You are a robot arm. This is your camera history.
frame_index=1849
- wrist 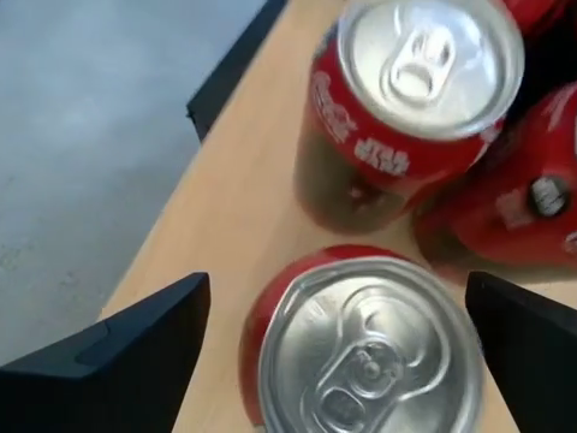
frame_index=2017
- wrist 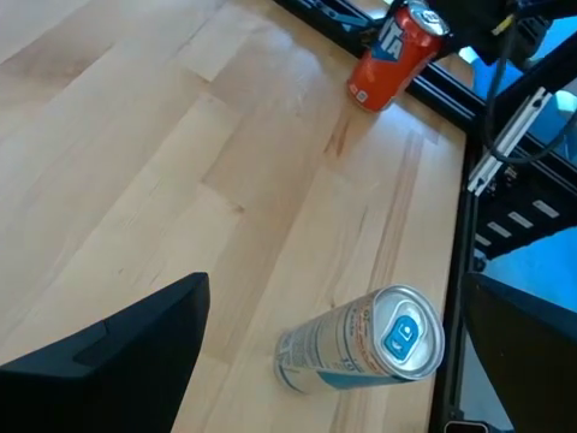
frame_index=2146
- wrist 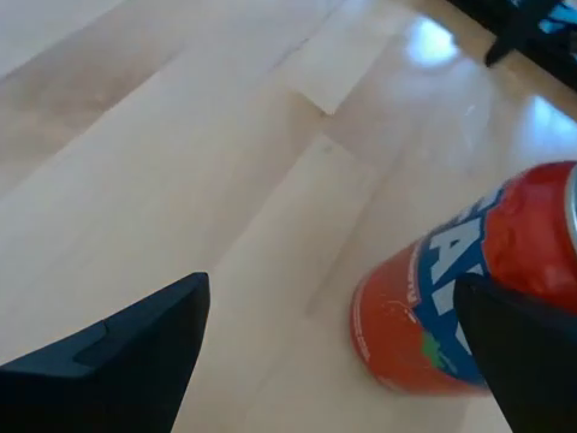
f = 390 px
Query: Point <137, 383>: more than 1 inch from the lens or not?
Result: Yes.
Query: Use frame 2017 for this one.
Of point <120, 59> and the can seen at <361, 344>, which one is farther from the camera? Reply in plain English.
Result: point <120, 59>
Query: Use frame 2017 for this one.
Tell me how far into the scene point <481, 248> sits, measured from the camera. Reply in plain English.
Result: That's 28.2 inches.
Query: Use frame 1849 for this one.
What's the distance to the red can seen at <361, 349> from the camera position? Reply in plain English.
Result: Approximately 3.5 inches.
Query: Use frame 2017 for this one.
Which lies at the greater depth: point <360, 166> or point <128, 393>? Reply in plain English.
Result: Point <360, 166>, I'd say.
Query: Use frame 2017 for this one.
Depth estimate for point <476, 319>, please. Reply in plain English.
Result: Roughly 3.8 inches from the viewpoint.
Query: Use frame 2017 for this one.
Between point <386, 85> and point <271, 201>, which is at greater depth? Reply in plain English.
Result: I think point <386, 85>.
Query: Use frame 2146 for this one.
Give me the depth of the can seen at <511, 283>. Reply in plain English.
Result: The can seen at <511, 283> sits about 3.8 inches away.
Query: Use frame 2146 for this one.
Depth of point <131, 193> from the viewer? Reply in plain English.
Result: 7.2 inches, roughly.
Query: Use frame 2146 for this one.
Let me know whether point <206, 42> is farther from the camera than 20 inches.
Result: No.
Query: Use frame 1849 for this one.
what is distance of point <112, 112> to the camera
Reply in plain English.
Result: About 50.8 inches.
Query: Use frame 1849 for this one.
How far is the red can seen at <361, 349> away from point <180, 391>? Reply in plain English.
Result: I'd say 1.7 inches.
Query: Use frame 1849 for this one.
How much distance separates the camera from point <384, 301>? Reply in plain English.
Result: Approximately 3.6 inches.
